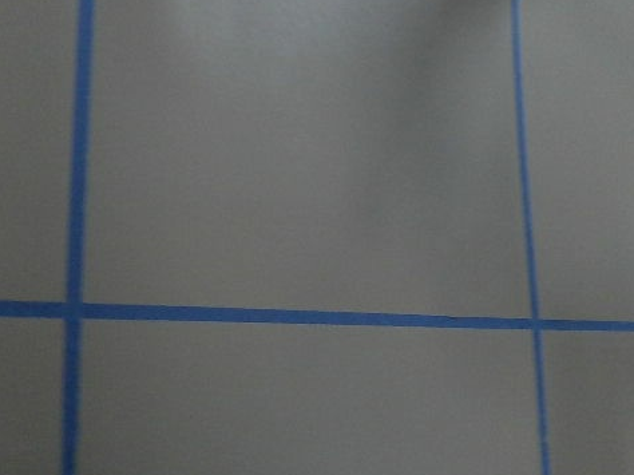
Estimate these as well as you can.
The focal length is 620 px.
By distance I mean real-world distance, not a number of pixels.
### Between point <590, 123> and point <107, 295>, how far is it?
~51.1 centimetres

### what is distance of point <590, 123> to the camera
~64.8 centimetres

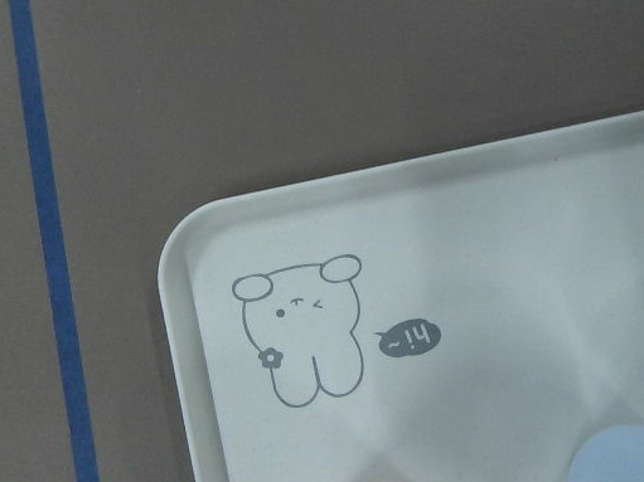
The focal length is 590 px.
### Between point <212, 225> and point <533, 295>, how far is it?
~15.3 centimetres

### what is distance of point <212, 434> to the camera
~26.9 centimetres

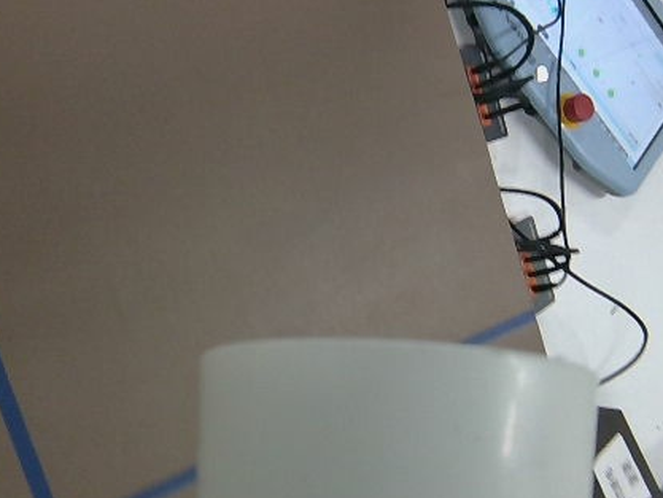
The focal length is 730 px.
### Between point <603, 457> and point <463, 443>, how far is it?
~66.2 centimetres

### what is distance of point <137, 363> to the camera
~44.9 centimetres

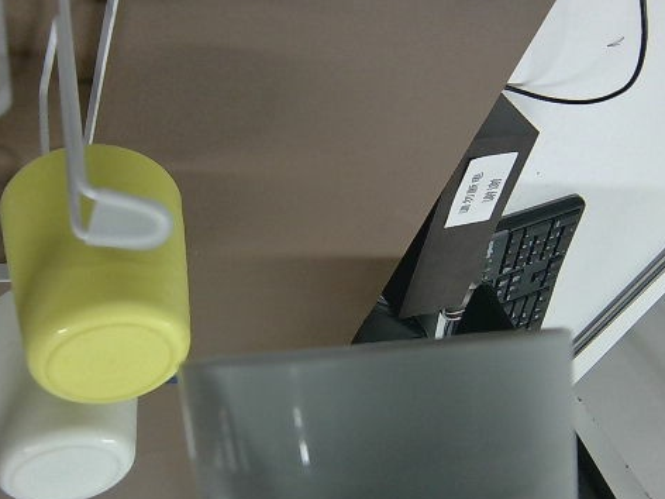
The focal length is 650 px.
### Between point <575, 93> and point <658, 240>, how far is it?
~39.5 centimetres

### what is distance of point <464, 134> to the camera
~46.3 centimetres

